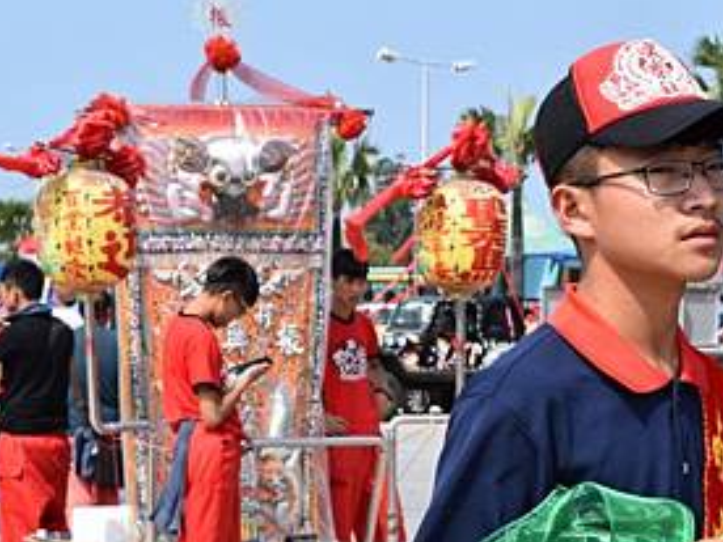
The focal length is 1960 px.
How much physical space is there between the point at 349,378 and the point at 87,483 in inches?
74.4

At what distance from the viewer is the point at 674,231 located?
8.07ft

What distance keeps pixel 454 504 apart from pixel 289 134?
6869 mm

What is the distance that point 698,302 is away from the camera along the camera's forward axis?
621 inches

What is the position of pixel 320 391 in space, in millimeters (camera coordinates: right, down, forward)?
(-192, 570, 9283)

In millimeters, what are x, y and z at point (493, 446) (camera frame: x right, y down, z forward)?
(159, 211, 2371)

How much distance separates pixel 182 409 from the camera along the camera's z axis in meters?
8.13

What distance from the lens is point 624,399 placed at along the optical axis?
2.46 m

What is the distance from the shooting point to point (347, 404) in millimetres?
9469

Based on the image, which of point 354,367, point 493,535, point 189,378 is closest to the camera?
point 493,535

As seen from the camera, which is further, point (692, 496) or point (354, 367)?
point (354, 367)

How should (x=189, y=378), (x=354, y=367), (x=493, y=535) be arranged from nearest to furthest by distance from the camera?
1. (x=493, y=535)
2. (x=189, y=378)
3. (x=354, y=367)

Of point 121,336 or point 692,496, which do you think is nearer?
point 692,496

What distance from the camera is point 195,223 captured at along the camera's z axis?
9059 millimetres

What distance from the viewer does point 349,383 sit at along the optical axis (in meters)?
9.49

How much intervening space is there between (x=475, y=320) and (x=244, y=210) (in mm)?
20736

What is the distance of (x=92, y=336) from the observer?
9.06 metres

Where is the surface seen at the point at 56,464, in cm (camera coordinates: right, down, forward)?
(-159, 101, 1011)

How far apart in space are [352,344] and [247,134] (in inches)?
46.0

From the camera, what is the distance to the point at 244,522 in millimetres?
8982

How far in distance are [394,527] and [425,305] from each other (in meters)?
24.7

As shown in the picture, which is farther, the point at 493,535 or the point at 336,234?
the point at 336,234

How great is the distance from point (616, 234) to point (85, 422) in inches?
325
